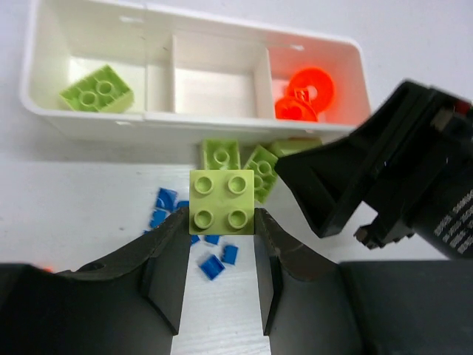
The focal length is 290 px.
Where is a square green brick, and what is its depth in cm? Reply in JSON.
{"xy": [220, 153], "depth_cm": 25.7}
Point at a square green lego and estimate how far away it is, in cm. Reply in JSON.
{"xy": [220, 194], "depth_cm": 13.8}
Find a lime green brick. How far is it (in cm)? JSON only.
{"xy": [261, 162], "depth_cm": 26.2}
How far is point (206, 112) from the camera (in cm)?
28.0
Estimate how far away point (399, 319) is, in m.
0.030
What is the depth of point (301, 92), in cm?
30.2
